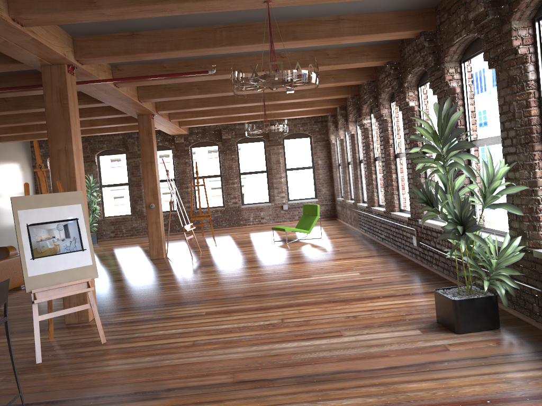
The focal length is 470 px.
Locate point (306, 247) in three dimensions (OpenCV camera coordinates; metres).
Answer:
(0.74, 1.37, 9.77)

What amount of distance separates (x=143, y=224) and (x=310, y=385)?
12.2 meters

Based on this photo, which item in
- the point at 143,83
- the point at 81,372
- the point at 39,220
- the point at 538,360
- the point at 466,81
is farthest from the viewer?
the point at 143,83

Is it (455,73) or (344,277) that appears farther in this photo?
(344,277)

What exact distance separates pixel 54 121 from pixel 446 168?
173 inches

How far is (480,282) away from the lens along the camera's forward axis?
4.22 meters

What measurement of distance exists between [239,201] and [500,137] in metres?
10.7

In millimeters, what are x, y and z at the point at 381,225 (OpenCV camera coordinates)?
(2191, 877, 9308)

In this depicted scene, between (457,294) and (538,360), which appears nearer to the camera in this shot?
(538,360)

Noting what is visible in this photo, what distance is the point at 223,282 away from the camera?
713 cm

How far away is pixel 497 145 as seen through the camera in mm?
4890

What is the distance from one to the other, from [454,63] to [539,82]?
1.58 meters

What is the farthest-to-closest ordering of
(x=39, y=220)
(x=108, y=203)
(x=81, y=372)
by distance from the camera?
(x=108, y=203)
(x=39, y=220)
(x=81, y=372)

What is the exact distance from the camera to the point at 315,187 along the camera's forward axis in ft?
49.4

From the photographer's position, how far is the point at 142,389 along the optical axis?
358 centimetres

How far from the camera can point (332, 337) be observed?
4.33 m

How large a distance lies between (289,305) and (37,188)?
1192 centimetres

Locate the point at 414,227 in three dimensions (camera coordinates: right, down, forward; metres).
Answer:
(2.23, 0.72, 7.27)

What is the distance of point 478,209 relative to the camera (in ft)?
17.9

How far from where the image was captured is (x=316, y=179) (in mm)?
14977

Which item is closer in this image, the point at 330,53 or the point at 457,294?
the point at 457,294

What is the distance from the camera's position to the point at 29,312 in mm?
6332

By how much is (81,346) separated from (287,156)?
10902 mm
